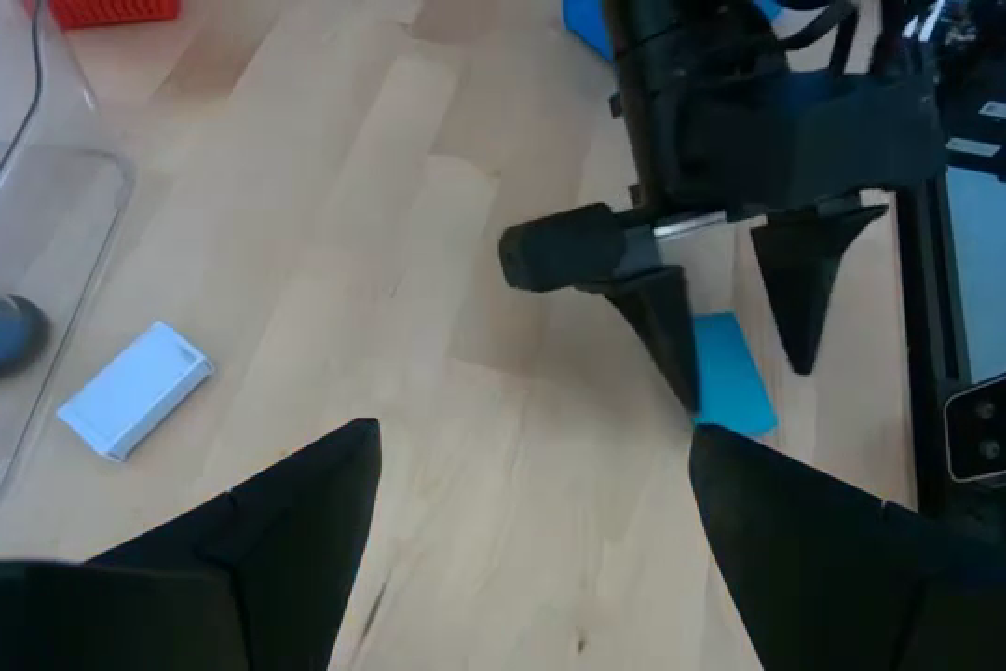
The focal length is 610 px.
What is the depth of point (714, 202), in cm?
23.7
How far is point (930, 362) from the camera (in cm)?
31.2
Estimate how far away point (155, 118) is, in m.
0.382
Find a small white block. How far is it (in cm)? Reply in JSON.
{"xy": [112, 412], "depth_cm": 27.6}
